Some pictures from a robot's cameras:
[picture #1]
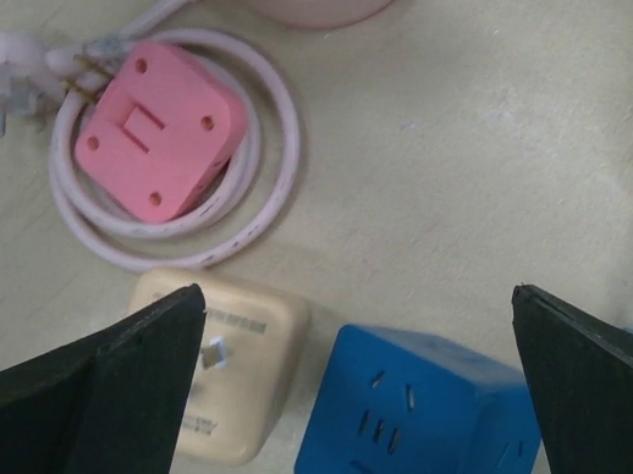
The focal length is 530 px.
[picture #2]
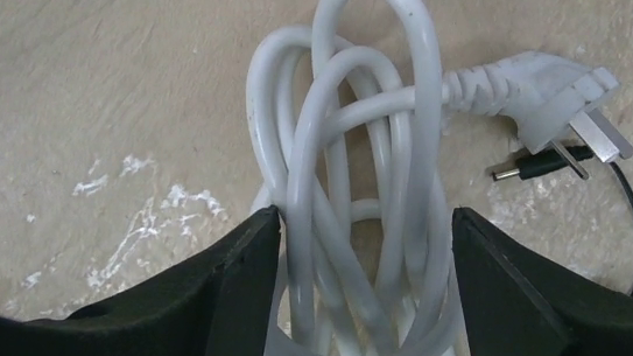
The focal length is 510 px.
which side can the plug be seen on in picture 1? Left
